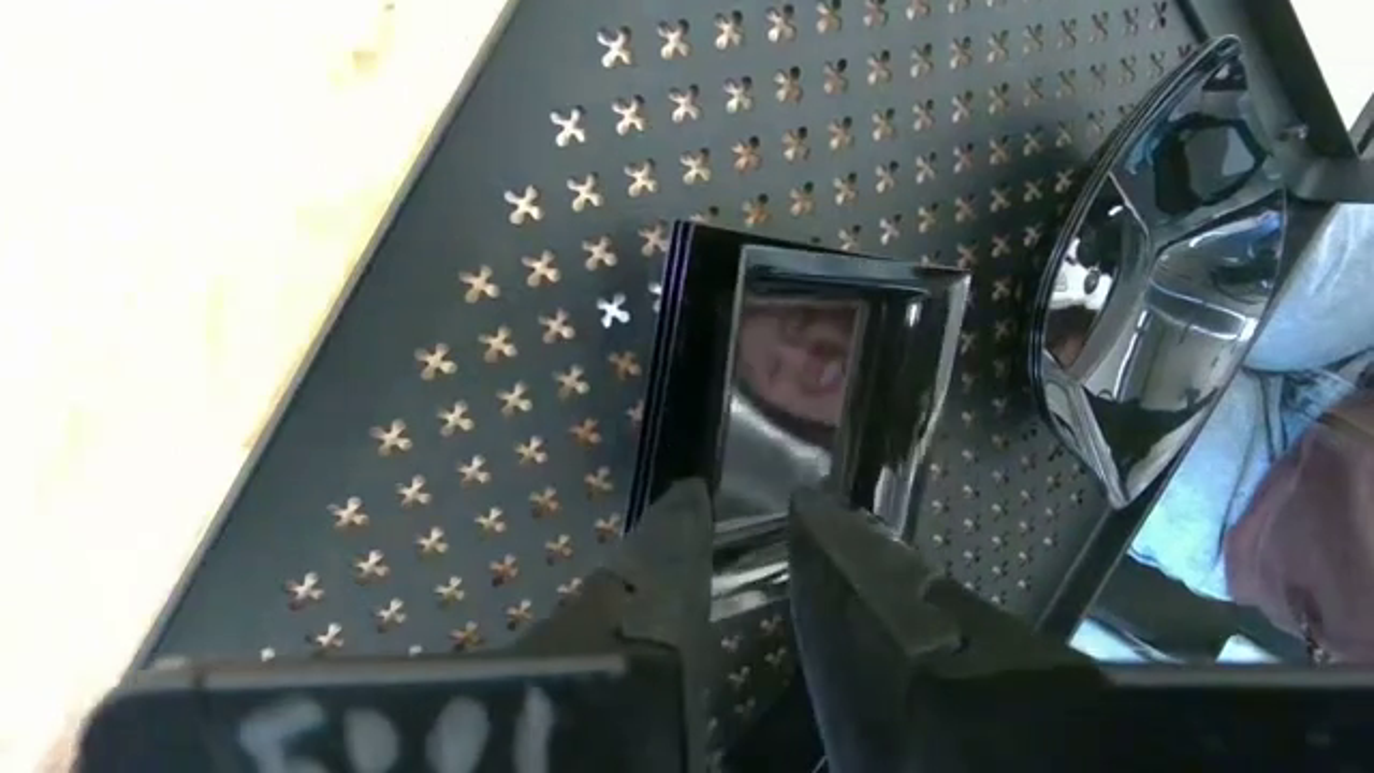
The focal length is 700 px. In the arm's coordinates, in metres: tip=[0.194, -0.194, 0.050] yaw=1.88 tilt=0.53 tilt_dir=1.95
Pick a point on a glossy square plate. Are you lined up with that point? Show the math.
Glossy square plate: at (806, 387)
Spot straight below the gripper: (639, 430)
Offset right in the image ~ 0.027 m
Offset up in the image ~ 0.010 m
Image right, in the arm's axes = (cos(yaw), sin(yaw)) = (cos(1.88), sin(1.88)) = (-0.304, 0.953)
Image up, in the arm's axes = (-sin(yaw), cos(yaw)) = (-0.953, -0.304)
Move = offset right * image right + offset up * image up = 0.027 * (-0.304, 0.953) + 0.010 * (-0.953, -0.304) = (-0.018, 0.023) m
Goal = tip + move = (0.194, -0.194) + (-0.018, 0.023) = (0.176, -0.171) m
Length of the move = sqrt((-0.018)**2 + 0.023**2) = 0.029 m
Lined up (within 0.02 m)? 0.029 >= 0.02, so no
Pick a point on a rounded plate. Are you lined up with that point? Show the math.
Rounded plate: at (1173, 256)
Spot straight below the gripper: (639, 430)
Offset right in the image ~ 0.130 m
Offset up in the image ~ 0.031 m
Image right, in the arm's axes = (cos(yaw), sin(yaw)) = (cos(1.88), sin(1.88)) = (-0.304, 0.953)
Image up, in the arm's axes = (-sin(yaw), cos(yaw)) = (-0.953, -0.304)
Move = offset right * image right + offset up * image up = 0.130 * (-0.304, 0.953) + 0.031 * (-0.953, -0.304) = (-0.069, 0.114) m
Goal = tip + move = (0.194, -0.194) + (-0.069, 0.114) = (0.125, -0.080) m
Length of the move = sqrt((-0.069)**2 + 0.114**2) = 0.133 m
Lined up (within 0.02 m)? 0.133 >= 0.02, so no
